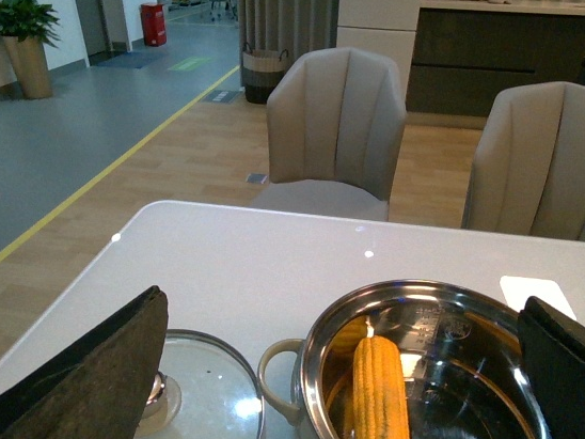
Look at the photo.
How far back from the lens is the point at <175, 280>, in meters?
0.664m
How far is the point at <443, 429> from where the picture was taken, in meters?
0.409m
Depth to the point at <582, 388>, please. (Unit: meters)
0.078m
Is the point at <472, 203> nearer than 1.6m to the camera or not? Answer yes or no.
Yes
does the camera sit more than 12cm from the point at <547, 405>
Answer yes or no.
No
